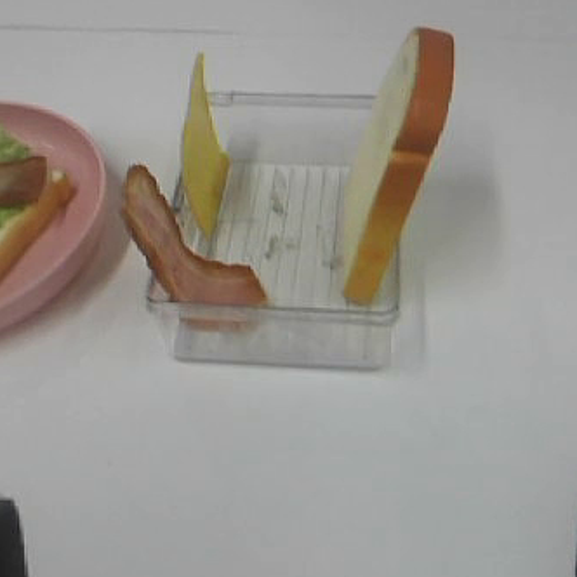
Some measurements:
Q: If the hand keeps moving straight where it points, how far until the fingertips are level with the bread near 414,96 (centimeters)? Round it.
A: 33 centimeters.
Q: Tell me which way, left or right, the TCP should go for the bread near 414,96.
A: Right.
